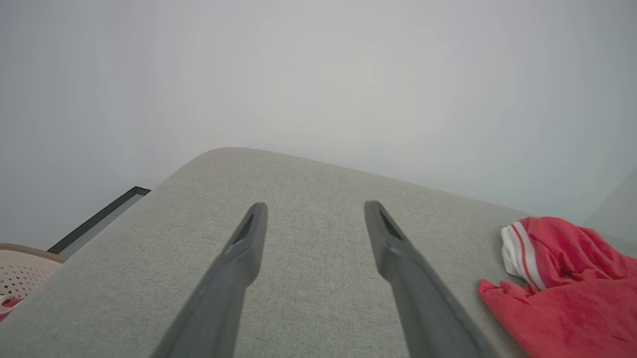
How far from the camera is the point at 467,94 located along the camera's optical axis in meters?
0.53

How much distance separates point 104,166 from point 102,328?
70.2 cm

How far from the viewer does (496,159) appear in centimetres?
59.9

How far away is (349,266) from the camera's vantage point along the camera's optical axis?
26.7 centimetres

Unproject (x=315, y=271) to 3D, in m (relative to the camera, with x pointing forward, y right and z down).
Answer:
(0.258, -0.001, 0.103)

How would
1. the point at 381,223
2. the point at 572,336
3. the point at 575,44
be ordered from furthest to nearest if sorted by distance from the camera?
the point at 575,44, the point at 572,336, the point at 381,223

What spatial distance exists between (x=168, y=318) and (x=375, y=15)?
571 mm

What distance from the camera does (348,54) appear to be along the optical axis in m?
0.52

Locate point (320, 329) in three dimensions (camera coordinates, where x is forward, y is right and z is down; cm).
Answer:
(21.3, 0.3, 13.7)

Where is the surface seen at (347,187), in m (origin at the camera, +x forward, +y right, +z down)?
(0.406, 0.050, 0.024)

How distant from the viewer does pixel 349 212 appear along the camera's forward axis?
34.8 centimetres

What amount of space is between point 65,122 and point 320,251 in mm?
711

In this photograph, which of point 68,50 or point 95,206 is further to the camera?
point 95,206

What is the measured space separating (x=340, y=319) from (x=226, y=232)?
0.518 ft

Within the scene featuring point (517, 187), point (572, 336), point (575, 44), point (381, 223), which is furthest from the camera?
point (517, 187)

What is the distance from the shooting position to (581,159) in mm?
580

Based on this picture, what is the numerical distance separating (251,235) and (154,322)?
19.6 cm

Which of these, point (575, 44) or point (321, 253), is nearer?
point (321, 253)

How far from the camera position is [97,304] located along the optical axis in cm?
20.8

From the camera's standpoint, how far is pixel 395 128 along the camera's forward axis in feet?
1.92

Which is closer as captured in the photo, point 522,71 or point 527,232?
point 527,232

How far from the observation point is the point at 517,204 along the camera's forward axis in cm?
64.9

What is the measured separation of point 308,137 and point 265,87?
156mm
